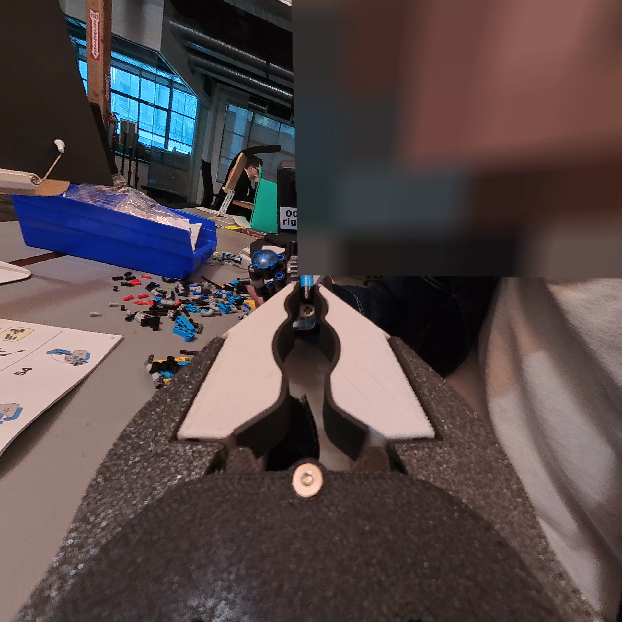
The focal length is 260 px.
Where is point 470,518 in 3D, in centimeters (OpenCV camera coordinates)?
(2.8, 3.7, 4.6)

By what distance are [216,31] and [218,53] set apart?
26.6 centimetres

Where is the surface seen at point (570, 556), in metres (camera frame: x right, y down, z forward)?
(0.242, 0.229, 0.243)

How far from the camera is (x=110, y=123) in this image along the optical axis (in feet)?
10.278

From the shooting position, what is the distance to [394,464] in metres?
0.060

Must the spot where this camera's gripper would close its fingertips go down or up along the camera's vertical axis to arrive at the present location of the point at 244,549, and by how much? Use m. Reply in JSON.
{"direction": "down", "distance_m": 0.054}

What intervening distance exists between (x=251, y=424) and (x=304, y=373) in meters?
0.294

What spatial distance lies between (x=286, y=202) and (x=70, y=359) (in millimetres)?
278

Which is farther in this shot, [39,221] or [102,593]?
[39,221]

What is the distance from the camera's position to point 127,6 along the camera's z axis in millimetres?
3853

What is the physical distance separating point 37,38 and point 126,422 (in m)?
0.513

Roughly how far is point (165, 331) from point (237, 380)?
32.1 centimetres

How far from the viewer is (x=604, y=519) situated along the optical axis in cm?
22.2

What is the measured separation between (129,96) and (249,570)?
7.338 m

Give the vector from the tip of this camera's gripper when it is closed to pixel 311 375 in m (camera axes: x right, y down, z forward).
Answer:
(0.001, 0.103, 0.202)

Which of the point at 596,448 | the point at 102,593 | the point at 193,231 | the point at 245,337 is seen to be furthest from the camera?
the point at 193,231

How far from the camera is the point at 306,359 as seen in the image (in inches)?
15.35

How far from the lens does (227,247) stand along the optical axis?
883 millimetres

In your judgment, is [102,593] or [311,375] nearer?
[102,593]

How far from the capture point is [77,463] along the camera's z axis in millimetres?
181

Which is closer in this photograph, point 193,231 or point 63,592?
point 63,592

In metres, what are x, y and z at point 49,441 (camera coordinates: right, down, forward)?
(-0.188, 0.094, 0.188)

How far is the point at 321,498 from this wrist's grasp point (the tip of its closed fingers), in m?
0.114

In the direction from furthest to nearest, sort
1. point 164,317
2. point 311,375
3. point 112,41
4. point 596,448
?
point 112,41
point 164,317
point 311,375
point 596,448

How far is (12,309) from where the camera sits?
30.2 cm

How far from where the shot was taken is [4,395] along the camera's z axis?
0.651ft

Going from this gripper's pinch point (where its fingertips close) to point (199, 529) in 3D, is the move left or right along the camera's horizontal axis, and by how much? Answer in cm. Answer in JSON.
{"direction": "left", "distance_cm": 1.9}
